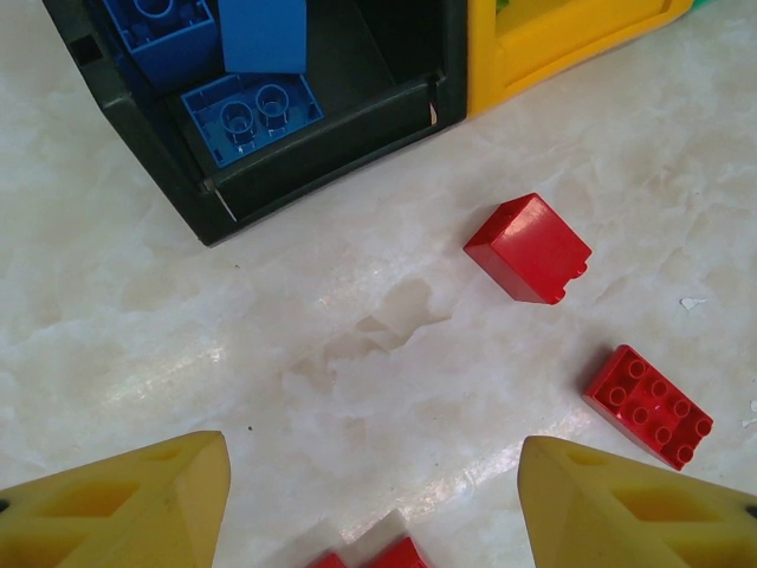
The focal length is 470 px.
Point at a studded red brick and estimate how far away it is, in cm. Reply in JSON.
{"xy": [648, 406], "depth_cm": 22.6}
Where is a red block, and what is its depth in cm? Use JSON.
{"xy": [529, 249], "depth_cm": 20.0}
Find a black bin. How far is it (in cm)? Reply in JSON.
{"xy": [319, 154], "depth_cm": 17.8}
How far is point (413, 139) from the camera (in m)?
0.19
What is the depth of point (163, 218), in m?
0.20
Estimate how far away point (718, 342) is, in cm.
25.3
